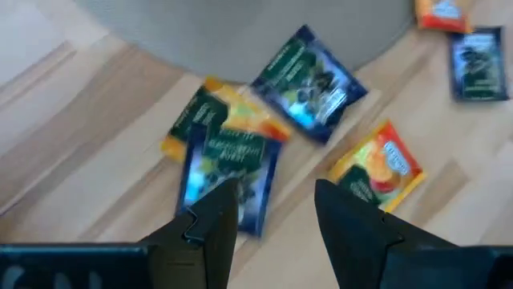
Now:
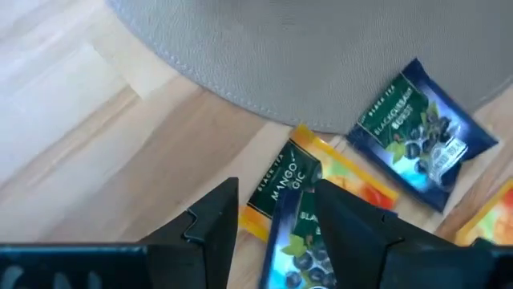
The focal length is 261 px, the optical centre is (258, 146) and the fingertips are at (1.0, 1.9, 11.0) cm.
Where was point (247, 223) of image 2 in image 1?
[167, 150]
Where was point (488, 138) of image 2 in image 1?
[362, 89]
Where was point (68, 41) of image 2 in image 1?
out of view
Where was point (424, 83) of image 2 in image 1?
[312, 45]
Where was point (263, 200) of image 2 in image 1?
[180, 133]
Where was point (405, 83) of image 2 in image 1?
[297, 44]
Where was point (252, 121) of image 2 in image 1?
[173, 72]
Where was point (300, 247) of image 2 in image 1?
[209, 167]
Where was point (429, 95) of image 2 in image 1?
[317, 54]
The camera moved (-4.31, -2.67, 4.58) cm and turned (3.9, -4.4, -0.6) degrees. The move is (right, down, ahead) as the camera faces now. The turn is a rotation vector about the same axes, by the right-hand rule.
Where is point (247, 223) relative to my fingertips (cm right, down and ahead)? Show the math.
Same point in image 1: (167, 150)
Lens distortion: small
With the camera's turn undone = (167, 150) rotated by (-3.9, 4.4, 0.6) degrees = (189, 167)
Parallax in x = 189 - 247 = -58 px
Pixels from centre = 189 - 258 = -69 px
Depth = (focal length × move right - pixels from centre × move ahead) / parallax = (261 × (-4.31) - (-69) × 4.58) / (-58) = (-1124.91 - (-316.02)) / (-58) = -808.89 / (-58) = 13.9 cm
Right of the camera = (x - centre x) × depth / focal length = (247 - 258) × 13.9 / 261 = -0.6 cm
Down from the camera = (y - centre y) × depth / focal length = (223 - 146) × 13.9 / 261 = 4.1 cm
Offset = (right, down, depth) - fingertips = (-0.6, 4.1, 13.9) - (1.0, 1.9, 11.0) = (-1.6, 2.2, 2.9) cm
If I closed now, would that point be between the fingertips? no
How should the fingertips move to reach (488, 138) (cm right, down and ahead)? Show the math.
Same point in image 1: (362, 89)
Lens distortion: small
With the camera's turn undone = (362, 89) rotated by (-3.9, 4.4, 0.6) degrees = (385, 107)
Parallax in x = 385 - 488 = -103 px
Pixels from centre = 385 - 258 = 127 px
Depth = (focal length × move right - pixels from centre × move ahead) / parallax = (261 × (-4.31) - 127 × 4.58) / (-103) = (-1124.91 - 581.66) / (-103) = -1706.57 / (-103) = 16.6 cm
Right of the camera ≈ 14.9 cm
Down from the camera ≈ -0.5 cm
Offset = (right, down, depth) - fingertips = (14.9, -0.5, 16.6) - (1.0, 1.9, 11.0) = (13.9, -2.4, 5.6) cm
If I closed now, would that point be between the fingertips? no
